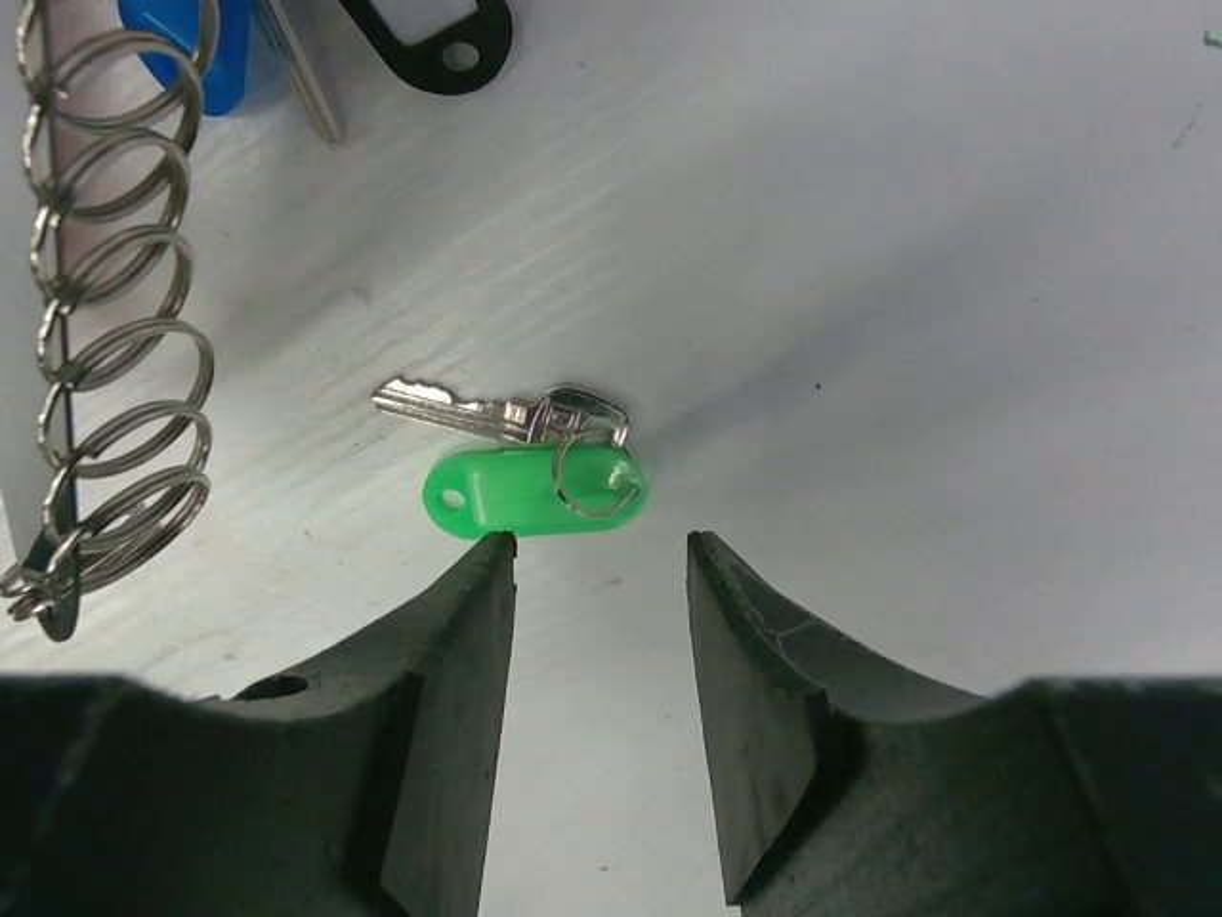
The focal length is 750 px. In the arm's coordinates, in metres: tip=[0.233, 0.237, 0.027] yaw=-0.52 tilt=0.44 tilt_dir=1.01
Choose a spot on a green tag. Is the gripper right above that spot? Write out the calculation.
Green tag: at (482, 491)
Spot straight below the gripper: (601, 507)
Gap right in the image ≈ -0.025 m
Gap up in the image ≈ 0.004 m
Image right, in the arm's axes = (cos(yaw), sin(yaw)) = (cos(-0.52), sin(-0.52)) = (0.868, -0.497)
Image up, in the arm's axes = (-sin(yaw), cos(yaw)) = (0.497, 0.868)
Move = gap right × image right + gap up × image up = -0.025 × (0.868, -0.497) + 0.004 × (0.497, 0.868) = (-0.020, 0.016) m
Target = tip + move = (0.233, 0.237) + (-0.020, 0.016) = (0.213, 0.253) m
Length of the move = √((-0.020)² + 0.016²) = 0.026 m
Lined up (within 0.02 m)? 0.026 ≥ 0.02, so no
